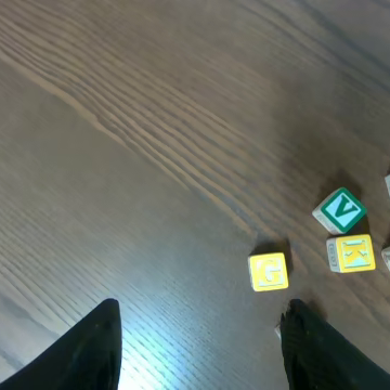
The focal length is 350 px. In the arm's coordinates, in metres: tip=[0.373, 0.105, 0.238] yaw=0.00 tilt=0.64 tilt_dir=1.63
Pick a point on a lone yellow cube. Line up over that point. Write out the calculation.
Lone yellow cube: pixel (268, 270)
Where the gripper would land: (208, 277)
Gap right in the image ≈ 0.052 m
Gap up in the image ≈ 0.009 m
Image right, in the arm's axes = (cos(yaw), sin(yaw)) = (cos(0.00), sin(0.00)) = (1.000, 0.000)
Image up, in the arm's axes = (-sin(yaw), cos(yaw)) = (0.000, 1.000)
Move = gap right × image right + gap up × image up = 0.052 × (1.000, 0.000) + 0.009 × (0.000, 1.000) = (0.052, 0.009) m
Target = tip + move = (0.373, 0.105) + (0.052, 0.009) = (0.425, 0.114) m
Length of the move = √(0.052² + 0.009²) = 0.053 m
Lined up before moving (within 0.02 m)? 0.053 ≥ 0.02, so no
